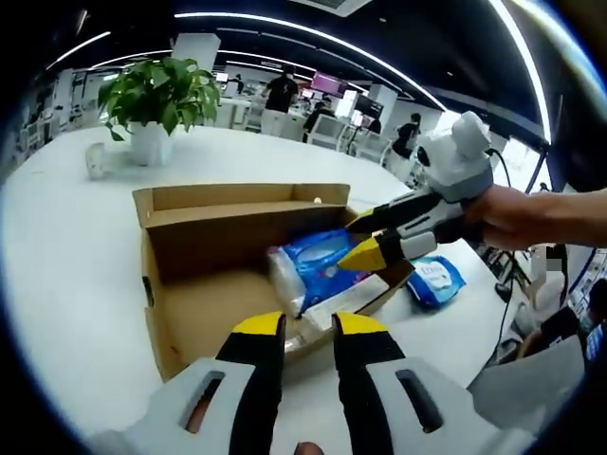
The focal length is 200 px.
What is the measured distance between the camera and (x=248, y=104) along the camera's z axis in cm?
254.9

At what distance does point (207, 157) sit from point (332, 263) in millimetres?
519

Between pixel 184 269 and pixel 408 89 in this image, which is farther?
pixel 408 89

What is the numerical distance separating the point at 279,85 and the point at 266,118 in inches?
20.55

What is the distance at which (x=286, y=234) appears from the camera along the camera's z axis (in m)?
0.280

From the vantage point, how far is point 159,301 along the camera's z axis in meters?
0.139

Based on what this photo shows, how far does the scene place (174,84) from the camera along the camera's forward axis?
0.943ft

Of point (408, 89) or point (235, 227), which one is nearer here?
point (235, 227)

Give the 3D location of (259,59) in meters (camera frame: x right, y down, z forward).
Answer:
(-1.564, -5.037, 4.354)

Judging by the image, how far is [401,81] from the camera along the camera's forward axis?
4.175 m

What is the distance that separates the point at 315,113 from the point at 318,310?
282.8 centimetres

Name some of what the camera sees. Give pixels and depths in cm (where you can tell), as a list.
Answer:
- soft blue wipes pack (321, 259): 24.2 cm
- open brown shoe box (228, 226): 21.3 cm
- small white cup (95, 158)
- potted plant (156, 95)
- white tube (334, 300): 19.3 cm

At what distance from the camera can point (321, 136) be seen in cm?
264.2

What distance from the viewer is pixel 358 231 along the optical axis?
258 millimetres

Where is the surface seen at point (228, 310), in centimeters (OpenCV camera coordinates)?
(-9.7, 9.9, 20.6)

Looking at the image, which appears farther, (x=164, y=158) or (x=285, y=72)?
(x=285, y=72)

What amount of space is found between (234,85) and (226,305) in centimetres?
575.0

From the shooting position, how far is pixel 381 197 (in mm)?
706
